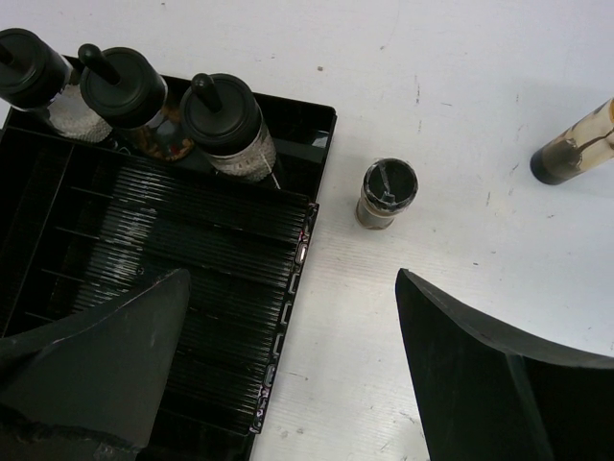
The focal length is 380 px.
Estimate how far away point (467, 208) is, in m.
0.38
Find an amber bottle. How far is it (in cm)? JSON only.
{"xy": [576, 149], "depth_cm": 32.5}
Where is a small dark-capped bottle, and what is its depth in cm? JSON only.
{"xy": [387, 190], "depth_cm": 28.3}
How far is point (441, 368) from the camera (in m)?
0.10
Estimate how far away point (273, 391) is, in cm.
36.3
